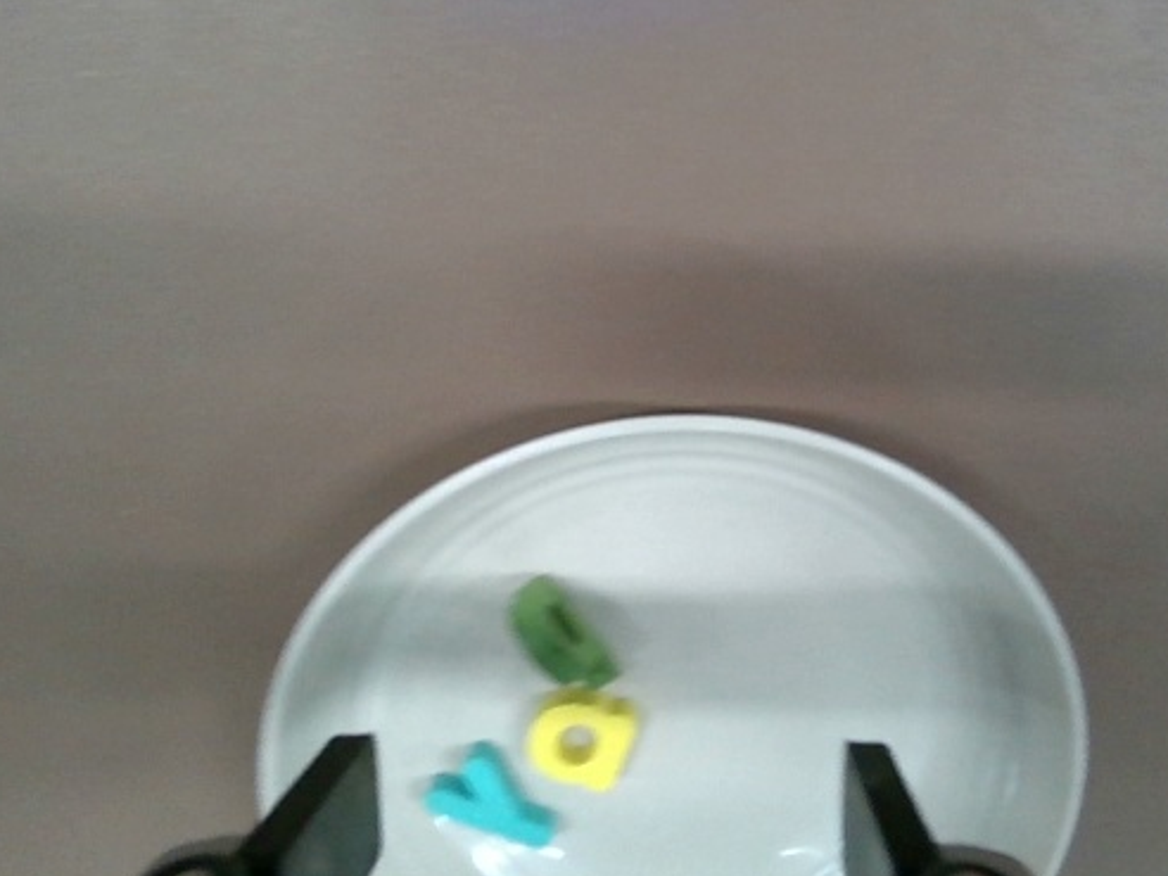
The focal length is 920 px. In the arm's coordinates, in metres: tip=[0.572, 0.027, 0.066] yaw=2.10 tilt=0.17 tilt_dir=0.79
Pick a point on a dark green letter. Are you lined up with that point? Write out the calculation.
Dark green letter: at (561, 630)
Going straight down, the gripper lands at: (619, 606)
Gap right in the image ≈ -0.015 m
Gap up in the image ≈ -0.004 m
Image right, in the arm's axes = (cos(yaw), sin(yaw)) = (cos(2.10), sin(2.10)) = (-0.505, 0.863)
Image up, in the arm's axes = (-sin(yaw), cos(yaw)) = (-0.863, -0.505)
Move = gap right × image right + gap up × image up = -0.015 × (-0.505, 0.863) + (-0.004) × (-0.863, -0.505) = (0.011, -0.011) m
New position = tip + move = (0.572, 0.027) + (0.011, -0.011) = (0.583, 0.016) m
Length of the move = √(0.011² + (-0.011)²) = 0.016 m
Lined up (within 0.02 m)? 0.016 < 0.02, so yes
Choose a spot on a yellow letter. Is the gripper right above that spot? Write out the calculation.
Yellow letter: at (582, 739)
Going straight down, the gripper lands at: (619, 606)
Gap right in the image ≈ -0.011 m
Gap up in the image ≈ -0.039 m
Image right, in the arm's axes = (cos(yaw), sin(yaw)) = (cos(2.10), sin(2.10)) = (-0.505, 0.863)
Image up, in the arm's axes = (-sin(yaw), cos(yaw)) = (-0.863, -0.505)
Move = gap right × image right + gap up × image up = -0.011 × (-0.505, 0.863) + (-0.039) × (-0.863, -0.505) = (0.039, 0.010) m
New position = tip + move = (0.572, 0.027) + (0.039, 0.010) = (0.611, 0.037) m
Length of the move = √(0.039² + 0.010²) = 0.040 m
Lined up (within 0.02 m)? 0.040 ≥ 0.02, so no
